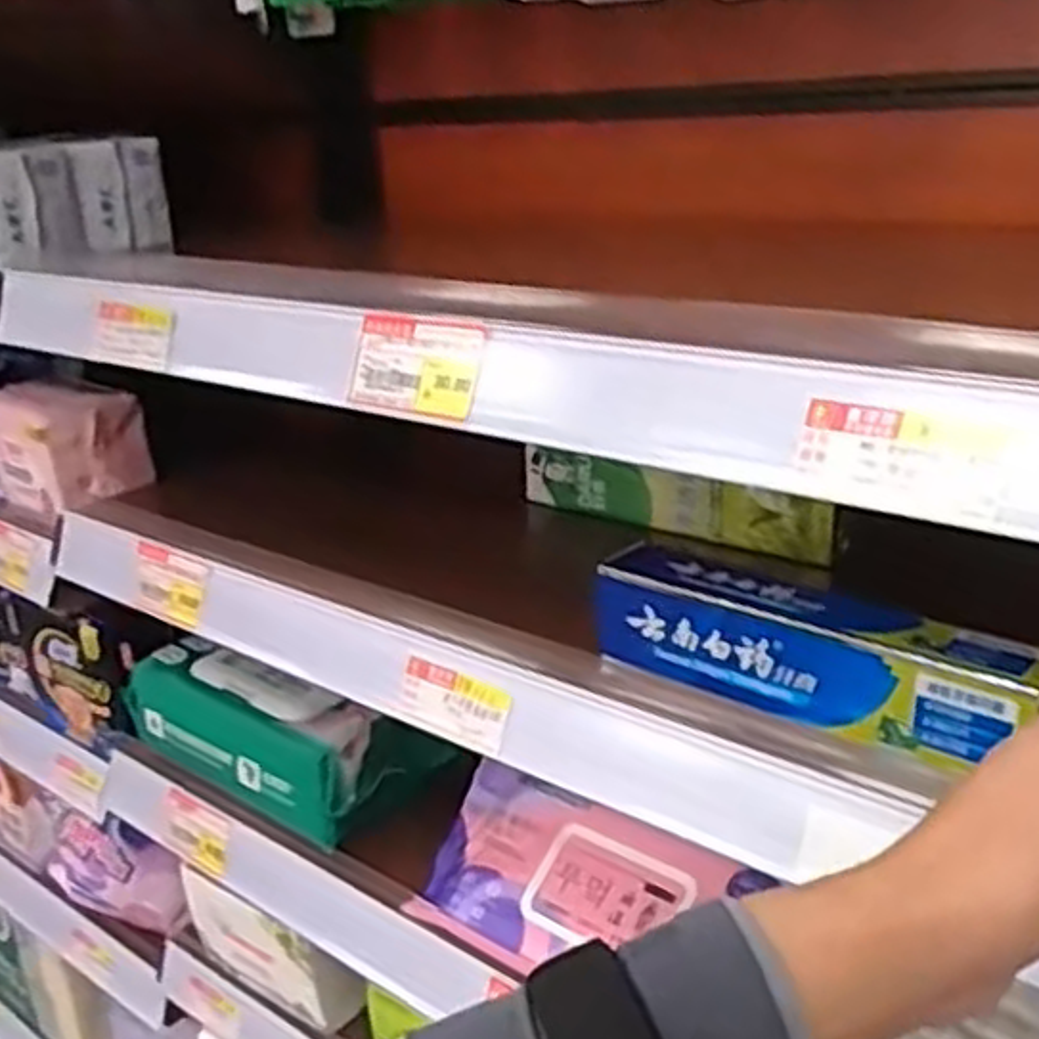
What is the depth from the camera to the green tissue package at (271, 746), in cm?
75.9
